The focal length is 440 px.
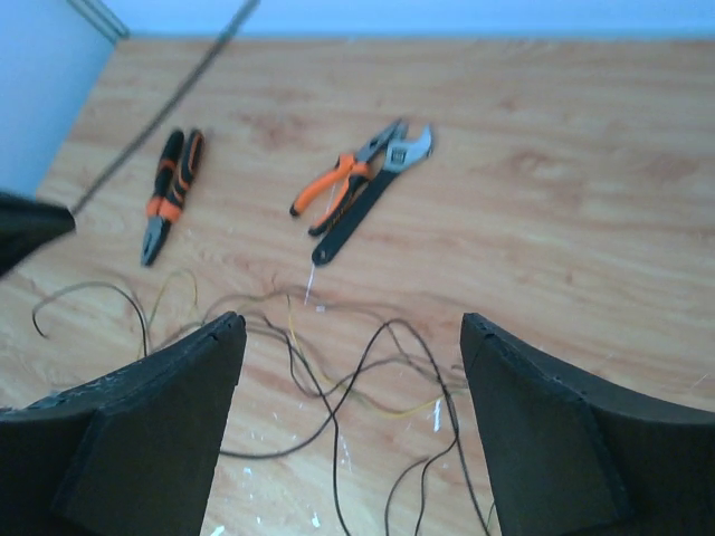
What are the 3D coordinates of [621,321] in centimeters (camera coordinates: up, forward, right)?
(-4.6, 35.2, 21.9)

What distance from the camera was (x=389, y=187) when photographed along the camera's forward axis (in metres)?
0.47

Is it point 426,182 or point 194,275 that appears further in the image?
point 194,275

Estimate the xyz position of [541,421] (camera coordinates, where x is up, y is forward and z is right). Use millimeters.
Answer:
(-31, 86, 37)

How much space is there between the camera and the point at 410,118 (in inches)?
19.42

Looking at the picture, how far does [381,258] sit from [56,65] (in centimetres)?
69.5

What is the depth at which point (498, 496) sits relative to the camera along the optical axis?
11.1cm

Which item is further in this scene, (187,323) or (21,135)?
(21,135)

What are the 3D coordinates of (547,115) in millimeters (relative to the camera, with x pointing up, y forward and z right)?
(151, 436, 196)

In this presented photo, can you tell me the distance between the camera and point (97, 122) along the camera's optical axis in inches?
28.16

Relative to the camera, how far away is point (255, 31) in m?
0.65

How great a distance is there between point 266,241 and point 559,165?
0.32 meters

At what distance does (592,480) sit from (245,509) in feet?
1.38

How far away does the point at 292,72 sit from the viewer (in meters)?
0.59

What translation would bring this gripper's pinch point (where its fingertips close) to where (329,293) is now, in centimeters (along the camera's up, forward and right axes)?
(-1.0, 30.7, -2.0)

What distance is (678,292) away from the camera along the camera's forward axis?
34.5 centimetres

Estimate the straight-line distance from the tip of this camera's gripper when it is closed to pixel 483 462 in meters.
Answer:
0.27

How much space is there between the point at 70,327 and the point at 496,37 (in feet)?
2.12

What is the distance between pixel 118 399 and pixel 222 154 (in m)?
0.55

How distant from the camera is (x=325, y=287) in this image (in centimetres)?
45.9

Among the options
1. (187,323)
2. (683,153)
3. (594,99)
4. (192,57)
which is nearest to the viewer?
(683,153)

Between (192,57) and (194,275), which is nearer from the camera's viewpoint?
(194,275)

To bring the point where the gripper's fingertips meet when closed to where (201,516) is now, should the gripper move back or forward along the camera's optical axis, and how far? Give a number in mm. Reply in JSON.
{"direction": "back", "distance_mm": 38}

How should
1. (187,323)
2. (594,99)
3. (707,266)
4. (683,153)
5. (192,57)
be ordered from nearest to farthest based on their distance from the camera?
(707,266), (683,153), (594,99), (187,323), (192,57)

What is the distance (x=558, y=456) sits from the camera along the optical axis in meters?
0.08

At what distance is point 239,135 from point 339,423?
15.49 inches

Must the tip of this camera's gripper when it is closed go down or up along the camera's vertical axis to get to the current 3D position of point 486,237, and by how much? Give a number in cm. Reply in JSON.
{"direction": "up", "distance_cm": 4.6}
